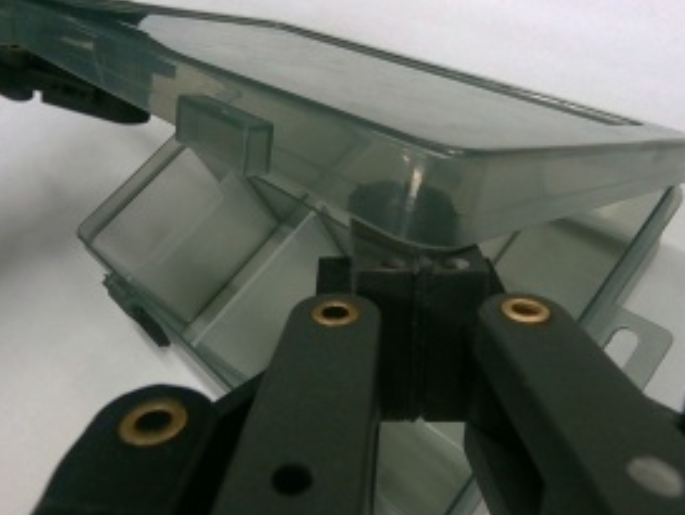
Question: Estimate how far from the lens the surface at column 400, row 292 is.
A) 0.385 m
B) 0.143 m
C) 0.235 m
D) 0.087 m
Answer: D)

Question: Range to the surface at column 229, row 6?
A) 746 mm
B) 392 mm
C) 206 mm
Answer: B)

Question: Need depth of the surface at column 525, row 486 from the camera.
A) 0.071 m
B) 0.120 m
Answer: A)

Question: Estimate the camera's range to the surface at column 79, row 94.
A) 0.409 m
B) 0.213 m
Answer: B)

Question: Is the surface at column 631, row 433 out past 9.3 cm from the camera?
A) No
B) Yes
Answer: A)

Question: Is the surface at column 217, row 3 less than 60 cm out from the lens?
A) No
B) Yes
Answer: B)

